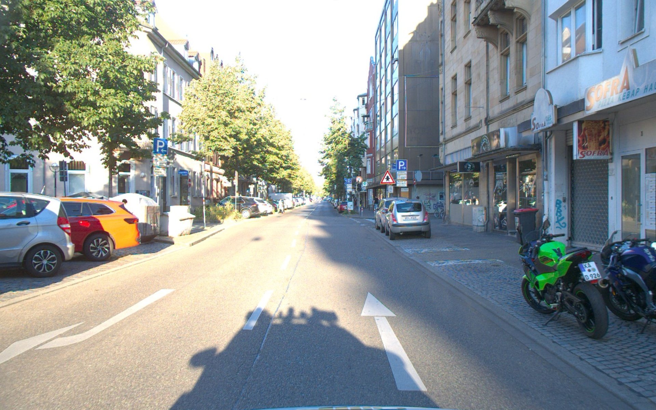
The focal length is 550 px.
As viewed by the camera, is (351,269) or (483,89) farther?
(483,89)

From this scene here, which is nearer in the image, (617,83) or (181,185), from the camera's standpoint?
(617,83)

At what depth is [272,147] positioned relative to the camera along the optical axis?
220ft

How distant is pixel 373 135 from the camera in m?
79.4

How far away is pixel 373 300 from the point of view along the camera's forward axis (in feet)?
28.8

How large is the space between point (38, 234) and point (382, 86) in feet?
205

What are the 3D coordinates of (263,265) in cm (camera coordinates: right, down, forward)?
(-168, 146, 1328)

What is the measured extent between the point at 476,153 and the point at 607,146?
847cm

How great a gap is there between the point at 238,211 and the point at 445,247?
23.6 metres

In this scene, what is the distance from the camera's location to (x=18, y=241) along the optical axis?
10375 millimetres

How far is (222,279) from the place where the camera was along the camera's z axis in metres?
10.9

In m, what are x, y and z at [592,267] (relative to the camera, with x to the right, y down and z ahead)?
(2.74, 0.66, 5.82)

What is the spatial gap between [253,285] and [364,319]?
3376 mm

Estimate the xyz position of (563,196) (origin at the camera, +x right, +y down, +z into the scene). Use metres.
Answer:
(7.00, -0.14, 16.81)

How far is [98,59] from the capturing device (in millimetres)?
13897

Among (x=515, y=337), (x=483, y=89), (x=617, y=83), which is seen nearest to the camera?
(x=515, y=337)

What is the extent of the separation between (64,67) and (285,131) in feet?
205

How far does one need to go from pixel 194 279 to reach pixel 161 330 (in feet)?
14.0

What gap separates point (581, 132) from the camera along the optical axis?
524 inches

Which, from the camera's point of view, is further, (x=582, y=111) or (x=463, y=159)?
(x=463, y=159)

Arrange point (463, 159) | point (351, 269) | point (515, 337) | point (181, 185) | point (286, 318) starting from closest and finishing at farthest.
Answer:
1. point (515, 337)
2. point (286, 318)
3. point (351, 269)
4. point (463, 159)
5. point (181, 185)

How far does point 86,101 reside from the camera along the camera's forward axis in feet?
46.2

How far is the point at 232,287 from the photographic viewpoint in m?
9.91
